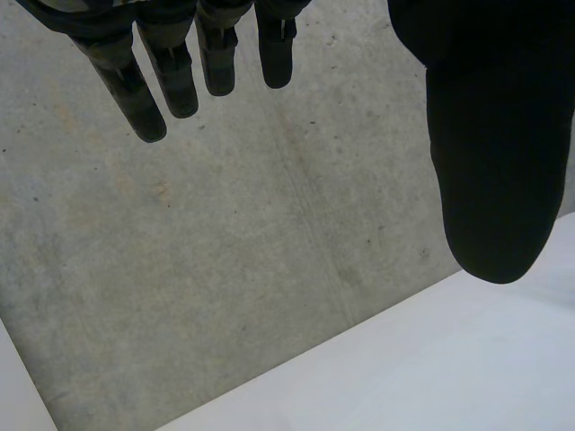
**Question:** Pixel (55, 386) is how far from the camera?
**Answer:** 0.613 m

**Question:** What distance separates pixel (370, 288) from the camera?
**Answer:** 0.750 m

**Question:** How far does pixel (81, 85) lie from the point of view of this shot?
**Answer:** 0.611 m

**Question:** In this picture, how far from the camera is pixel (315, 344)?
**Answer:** 0.721 m

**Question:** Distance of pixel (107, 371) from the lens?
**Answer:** 0.633 m

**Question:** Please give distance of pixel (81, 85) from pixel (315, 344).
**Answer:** 0.654 m

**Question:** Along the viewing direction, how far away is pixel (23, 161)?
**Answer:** 0.593 m

